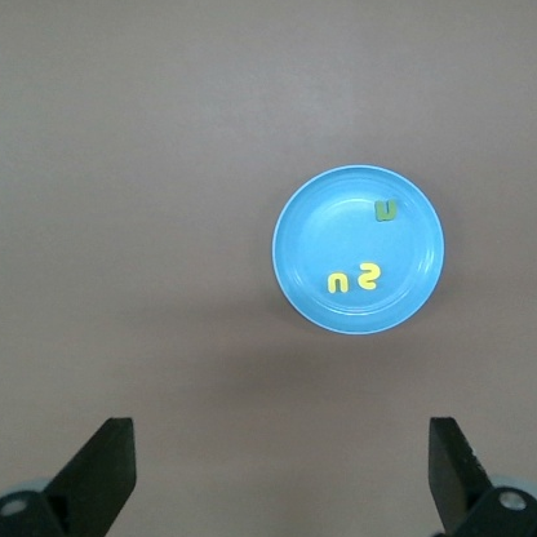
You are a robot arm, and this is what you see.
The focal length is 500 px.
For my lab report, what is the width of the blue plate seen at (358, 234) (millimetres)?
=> Approximately 197 mm.
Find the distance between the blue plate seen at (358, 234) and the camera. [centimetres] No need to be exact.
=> It's about 59 cm away.
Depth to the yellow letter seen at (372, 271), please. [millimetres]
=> The depth is 595 mm.
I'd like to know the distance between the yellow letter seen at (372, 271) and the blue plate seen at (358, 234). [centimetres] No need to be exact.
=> My estimate is 5 cm.
